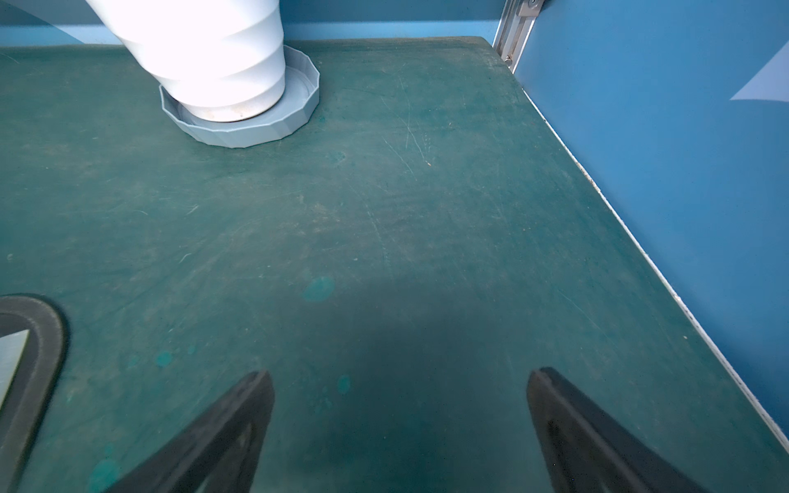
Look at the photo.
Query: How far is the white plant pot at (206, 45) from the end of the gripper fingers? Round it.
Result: The Euclidean distance from the gripper fingertips to the white plant pot at (206, 45) is 23 centimeters.
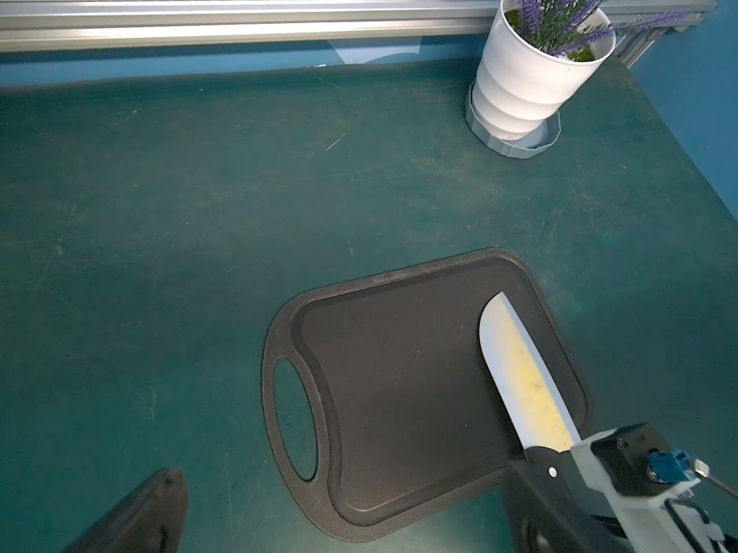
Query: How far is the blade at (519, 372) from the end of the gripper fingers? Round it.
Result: The Euclidean distance from the gripper fingertips to the blade at (519, 372) is 28 centimeters.
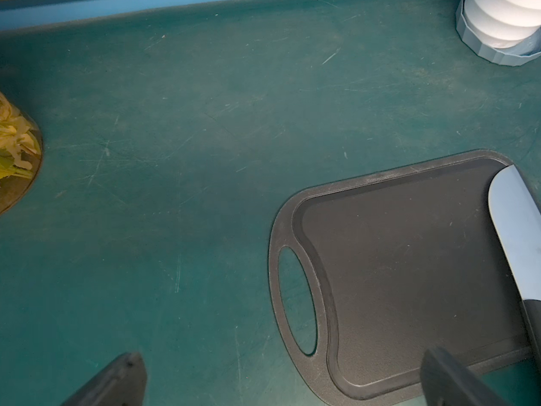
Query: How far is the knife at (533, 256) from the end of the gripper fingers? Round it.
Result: The Euclidean distance from the gripper fingertips to the knife at (533, 256) is 33 centimeters.
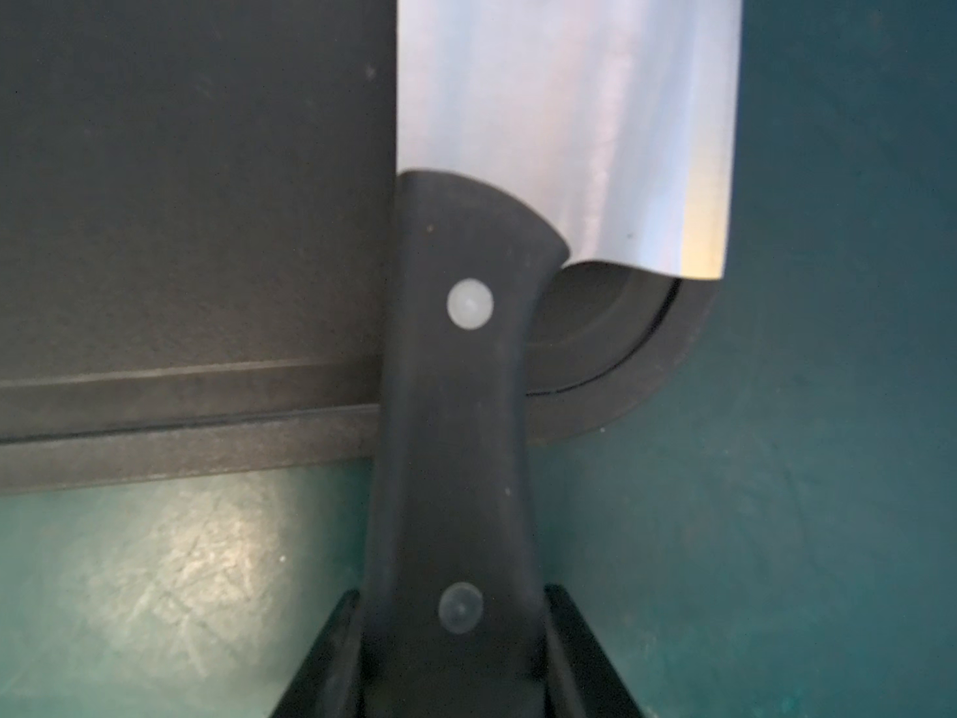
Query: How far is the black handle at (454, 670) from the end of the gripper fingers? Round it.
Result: The Euclidean distance from the gripper fingertips to the black handle at (454, 670) is 2 centimeters.
